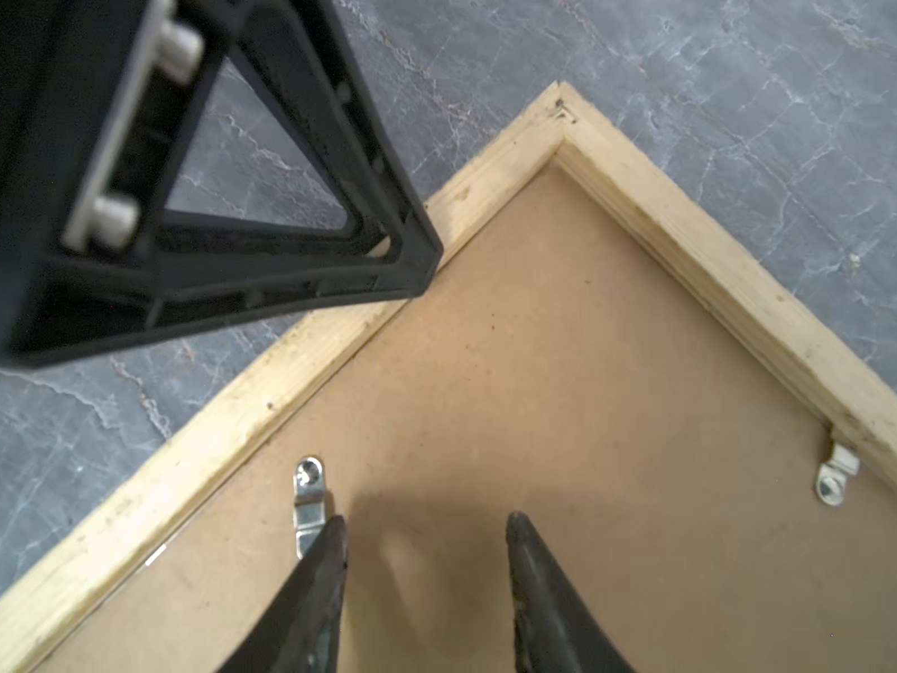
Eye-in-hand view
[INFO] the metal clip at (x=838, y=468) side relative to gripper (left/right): right
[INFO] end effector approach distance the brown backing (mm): 29
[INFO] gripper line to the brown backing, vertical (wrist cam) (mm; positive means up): 21
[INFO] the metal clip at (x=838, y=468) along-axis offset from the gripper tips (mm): 16
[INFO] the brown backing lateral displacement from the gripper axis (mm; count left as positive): -39
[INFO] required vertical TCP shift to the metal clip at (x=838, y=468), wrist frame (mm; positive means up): 4
